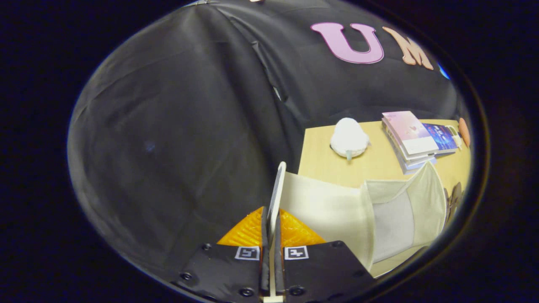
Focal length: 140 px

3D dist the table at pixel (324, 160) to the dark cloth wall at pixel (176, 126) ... 50.6 cm
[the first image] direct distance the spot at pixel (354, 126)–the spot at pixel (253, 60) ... 51.7 cm
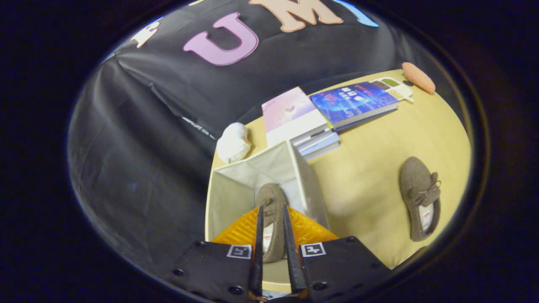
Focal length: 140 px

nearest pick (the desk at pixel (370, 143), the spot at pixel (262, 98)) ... the desk at pixel (370, 143)
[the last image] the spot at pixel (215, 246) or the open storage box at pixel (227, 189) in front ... the spot at pixel (215, 246)
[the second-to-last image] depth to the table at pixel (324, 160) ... 51.6 cm
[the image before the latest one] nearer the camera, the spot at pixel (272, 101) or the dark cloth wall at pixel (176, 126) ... the dark cloth wall at pixel (176, 126)
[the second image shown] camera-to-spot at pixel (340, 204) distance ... 27.7 cm
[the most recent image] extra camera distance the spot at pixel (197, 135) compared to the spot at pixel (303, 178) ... 55.6 cm
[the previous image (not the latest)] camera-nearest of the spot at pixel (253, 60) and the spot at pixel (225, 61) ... the spot at pixel (225, 61)
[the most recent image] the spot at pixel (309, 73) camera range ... 56.0 cm
